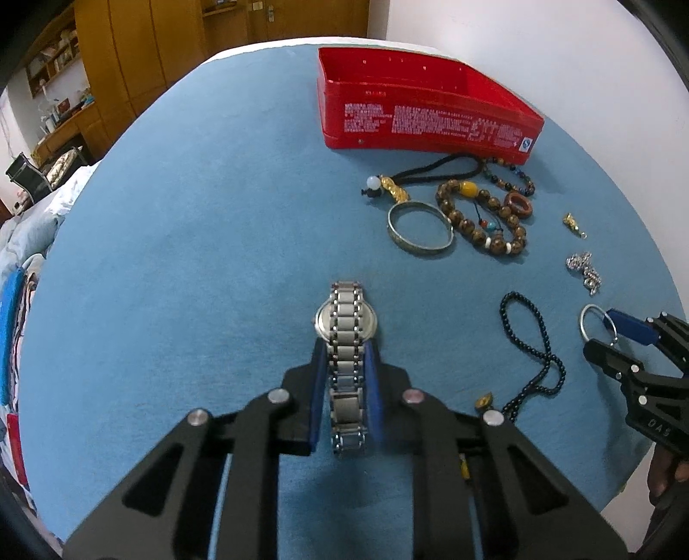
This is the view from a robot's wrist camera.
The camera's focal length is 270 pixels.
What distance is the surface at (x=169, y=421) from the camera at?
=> 0.104 m
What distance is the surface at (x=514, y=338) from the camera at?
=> 0.134 m
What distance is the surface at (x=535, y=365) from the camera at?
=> 0.127 m
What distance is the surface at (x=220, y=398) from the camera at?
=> 0.115 m
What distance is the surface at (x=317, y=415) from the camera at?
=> 0.074 m
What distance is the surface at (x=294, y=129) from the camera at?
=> 0.244 m
